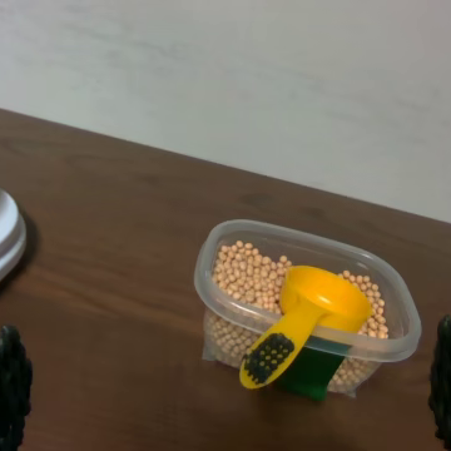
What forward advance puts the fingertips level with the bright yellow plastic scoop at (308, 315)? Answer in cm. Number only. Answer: 13.9
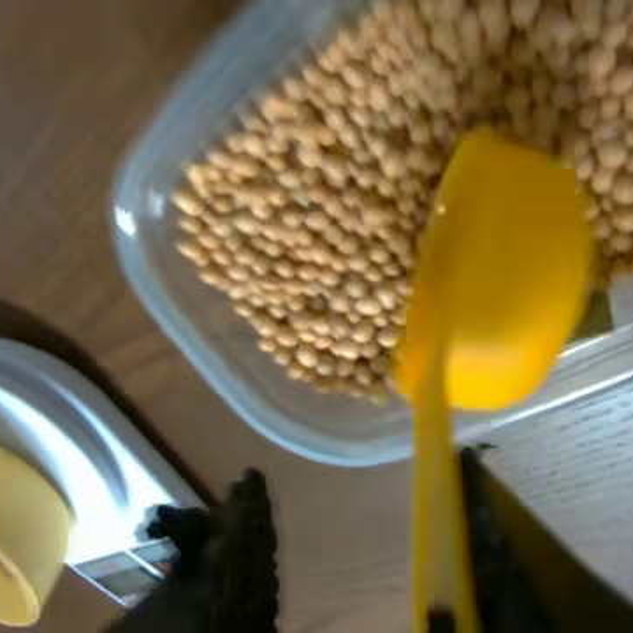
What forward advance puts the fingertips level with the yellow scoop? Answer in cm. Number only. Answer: 3.9
